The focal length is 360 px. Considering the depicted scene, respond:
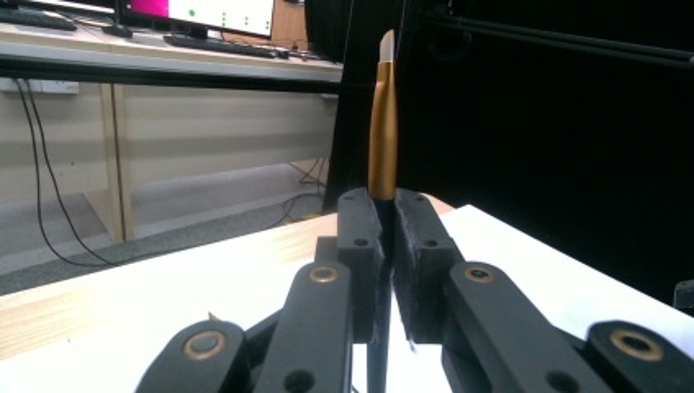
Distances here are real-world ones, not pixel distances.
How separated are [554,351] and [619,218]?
1.331m

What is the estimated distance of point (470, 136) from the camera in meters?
1.431

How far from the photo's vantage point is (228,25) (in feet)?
5.407

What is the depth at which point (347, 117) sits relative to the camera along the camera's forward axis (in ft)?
4.768

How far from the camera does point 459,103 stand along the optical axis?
145.3 cm

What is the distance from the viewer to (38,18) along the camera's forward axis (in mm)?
1090

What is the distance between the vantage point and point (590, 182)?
1141 mm

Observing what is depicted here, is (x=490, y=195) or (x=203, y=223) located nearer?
(x=490, y=195)

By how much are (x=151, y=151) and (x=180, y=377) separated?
1.458 metres

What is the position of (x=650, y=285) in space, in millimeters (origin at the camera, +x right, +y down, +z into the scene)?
(925, 273, 1068)

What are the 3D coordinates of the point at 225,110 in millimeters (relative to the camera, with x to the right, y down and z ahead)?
(-500, -352, 1458)

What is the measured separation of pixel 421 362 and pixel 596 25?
1.234 m

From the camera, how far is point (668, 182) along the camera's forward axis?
3.300 feet

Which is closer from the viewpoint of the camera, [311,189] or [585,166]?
[585,166]

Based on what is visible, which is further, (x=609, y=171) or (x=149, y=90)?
(x=149, y=90)

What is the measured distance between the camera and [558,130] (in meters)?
1.187

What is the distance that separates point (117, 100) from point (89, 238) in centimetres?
54.6

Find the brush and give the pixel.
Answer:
(380, 123)
